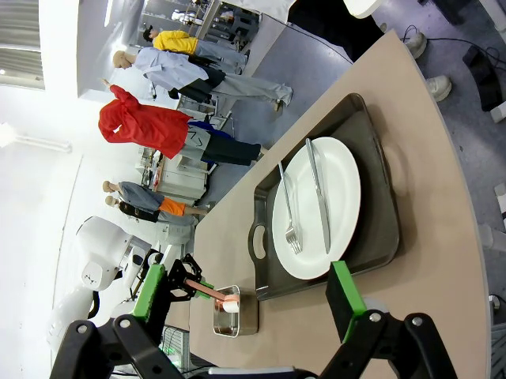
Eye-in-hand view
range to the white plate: 0.469 m.
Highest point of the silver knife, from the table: 0.032 m.
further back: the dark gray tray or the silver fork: The silver fork.
